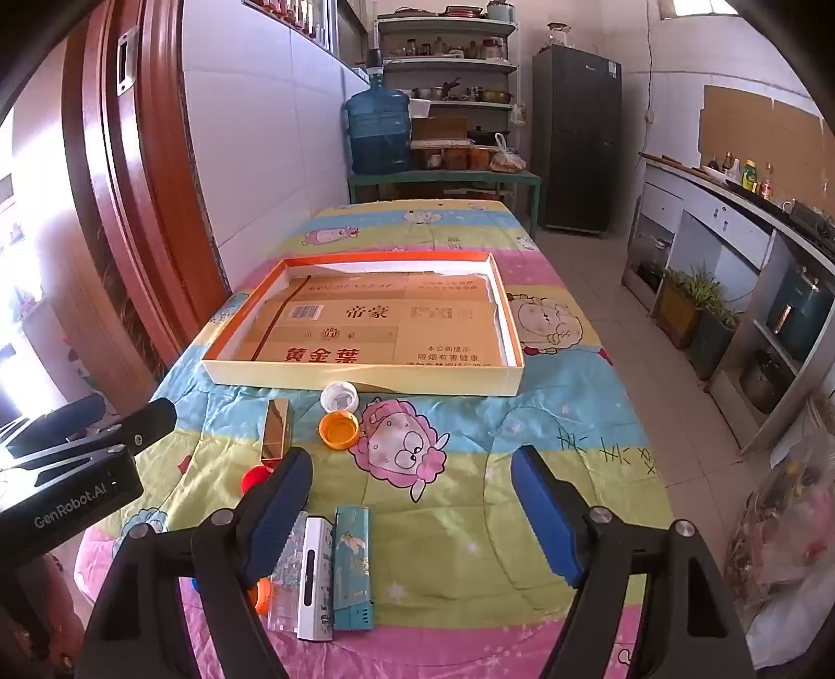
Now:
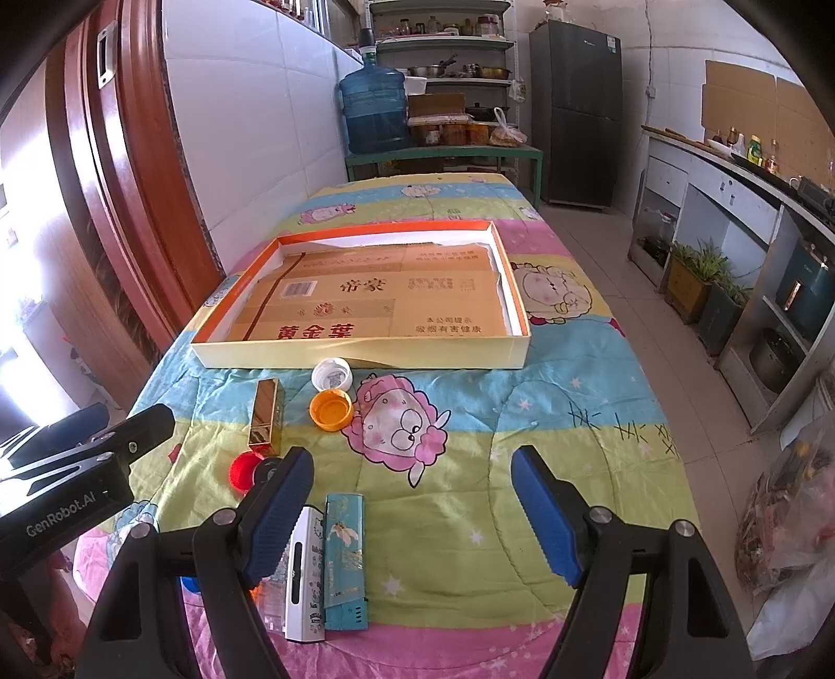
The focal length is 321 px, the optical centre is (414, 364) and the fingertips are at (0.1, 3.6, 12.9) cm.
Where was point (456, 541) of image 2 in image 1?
[454, 551]
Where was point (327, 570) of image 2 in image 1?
[336, 575]
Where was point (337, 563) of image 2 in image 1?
[345, 569]
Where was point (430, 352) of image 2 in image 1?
[431, 379]
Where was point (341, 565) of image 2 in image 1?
[349, 571]
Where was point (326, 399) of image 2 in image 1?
[334, 419]
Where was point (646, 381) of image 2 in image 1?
[631, 407]
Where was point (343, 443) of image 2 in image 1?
[350, 460]
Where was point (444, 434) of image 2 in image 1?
[443, 455]
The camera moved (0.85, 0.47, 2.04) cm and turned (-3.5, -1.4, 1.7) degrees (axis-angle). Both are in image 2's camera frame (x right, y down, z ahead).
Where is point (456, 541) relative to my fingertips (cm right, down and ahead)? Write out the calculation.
Same point in image 1: (454, 551)
Lens distortion: too large to triangulate
Depth ≈ 15.8 cm
Right of the camera ≈ 2.3 cm
Down from the camera ≈ 9.8 cm
From the fingertips = (right, down, depth) - fingertips = (2.3, 9.8, 15.8) - (0.1, 3.6, 12.9) = (2.2, 6.2, 2.9) cm
Would closing now pinch that exact spot? no
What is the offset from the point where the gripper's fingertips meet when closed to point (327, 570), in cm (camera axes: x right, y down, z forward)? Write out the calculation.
Same point in image 1: (336, 575)
Lens distortion: too large to triangulate
Depth ≈ 14.2 cm
Right of the camera ≈ -4.7 cm
Down from the camera ≈ 11.0 cm
From the fingertips = (right, down, depth) - fingertips = (-4.7, 11.0, 14.2) - (0.1, 3.6, 12.9) = (-4.8, 7.4, 1.3) cm
Would closing now pinch that exact spot? no
